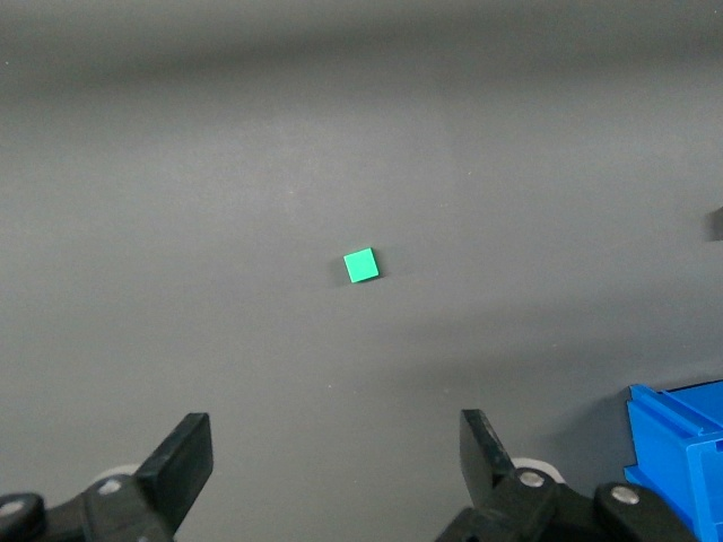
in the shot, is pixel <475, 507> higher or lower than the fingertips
Lower.
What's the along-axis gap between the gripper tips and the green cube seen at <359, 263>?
393 millimeters.
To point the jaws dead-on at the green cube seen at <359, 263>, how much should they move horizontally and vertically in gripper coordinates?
Right by 3 millimeters / up by 43 millimeters.
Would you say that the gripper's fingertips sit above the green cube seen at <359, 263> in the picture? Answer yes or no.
No.
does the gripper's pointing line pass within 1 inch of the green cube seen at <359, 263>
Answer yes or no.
No.
